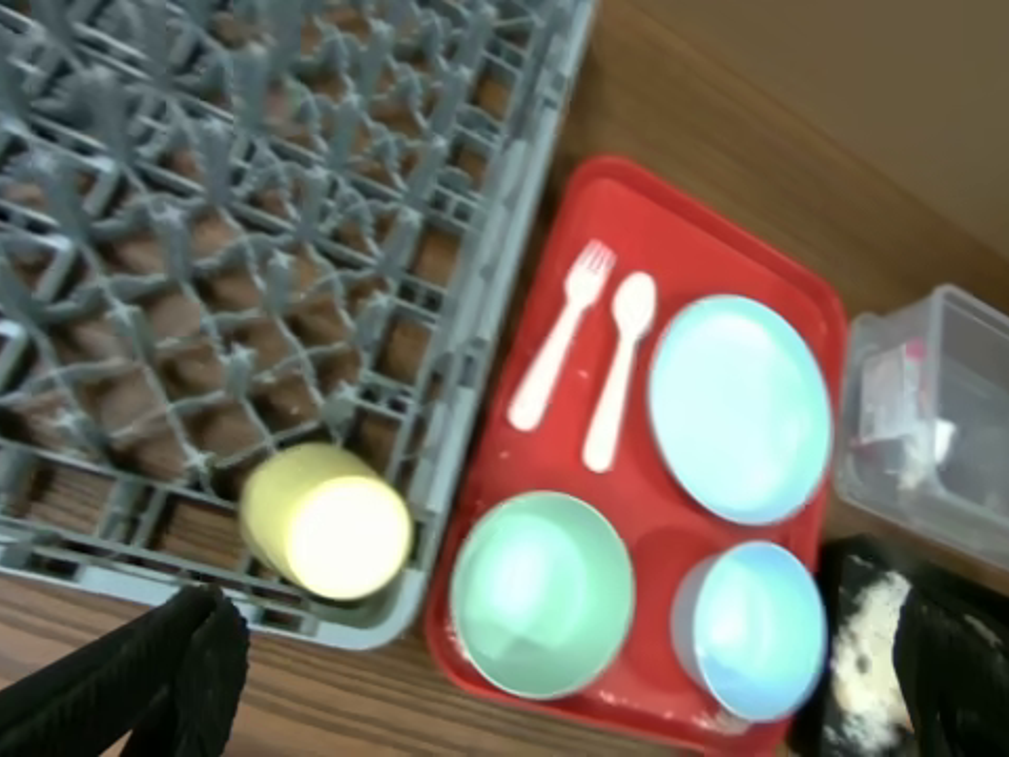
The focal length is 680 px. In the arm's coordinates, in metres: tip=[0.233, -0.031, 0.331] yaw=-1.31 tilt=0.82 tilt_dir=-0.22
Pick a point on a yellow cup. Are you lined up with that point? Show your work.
Yellow cup: pixel (324, 516)
Going straight down, the gripper lands at: (324, 572)
Gap right in the picture ≈ -0.003 m
Gap up in the picture ≈ 0.025 m
Picture right, in the arm's axes = (cos(yaw), sin(yaw)) = (cos(-1.31), sin(-1.31)) = (0.258, -0.966)
Picture up, in the arm's axes = (-sin(yaw), cos(yaw)) = (0.966, 0.258)
Move = gap right · picture right + gap up · picture up = -0.003 · (0.258, -0.966) + 0.025 · (0.966, 0.258) = (0.023, 0.009) m
New position = tip + move = (0.233, -0.031) + (0.023, 0.009) = (0.256, -0.022) m
Distance to move = √(0.023² + 0.009²) = 0.025 m
Lined up (within 0.02 m)? 0.025 ≥ 0.02, so no
